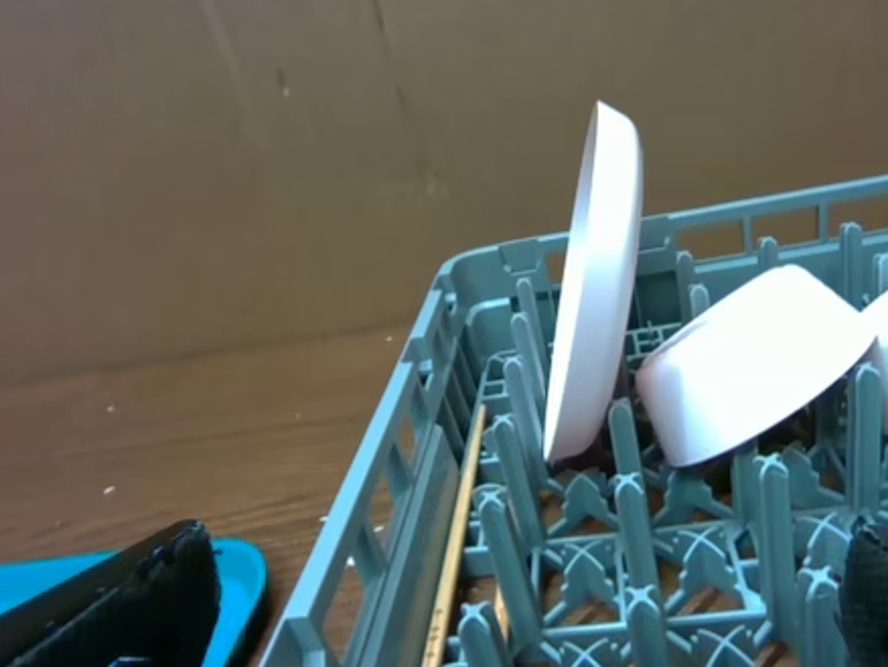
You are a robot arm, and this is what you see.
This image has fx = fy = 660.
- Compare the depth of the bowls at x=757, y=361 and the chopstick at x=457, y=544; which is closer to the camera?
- the bowls
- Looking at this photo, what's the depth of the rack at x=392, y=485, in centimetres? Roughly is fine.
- 30 centimetres
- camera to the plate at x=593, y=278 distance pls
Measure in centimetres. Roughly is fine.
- 26 centimetres
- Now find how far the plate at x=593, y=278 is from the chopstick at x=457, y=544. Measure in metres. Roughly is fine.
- 0.16 metres
